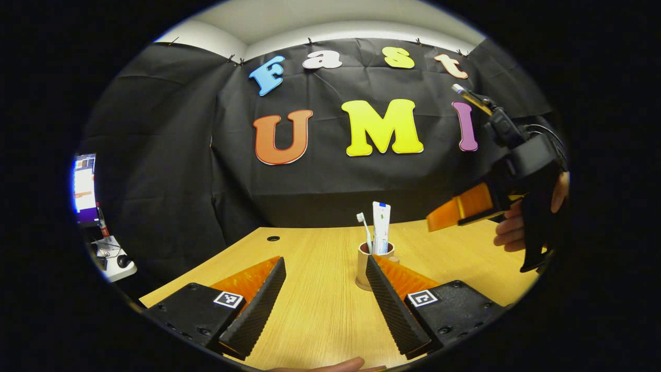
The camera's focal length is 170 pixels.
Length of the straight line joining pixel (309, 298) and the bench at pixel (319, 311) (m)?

about 0.044 m

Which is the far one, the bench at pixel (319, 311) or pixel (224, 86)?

pixel (224, 86)

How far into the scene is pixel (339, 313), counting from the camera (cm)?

about 21.0 cm

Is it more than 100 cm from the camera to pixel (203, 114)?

no

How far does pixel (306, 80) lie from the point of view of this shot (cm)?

about 69.5 cm

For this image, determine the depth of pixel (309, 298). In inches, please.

about 10.0 in

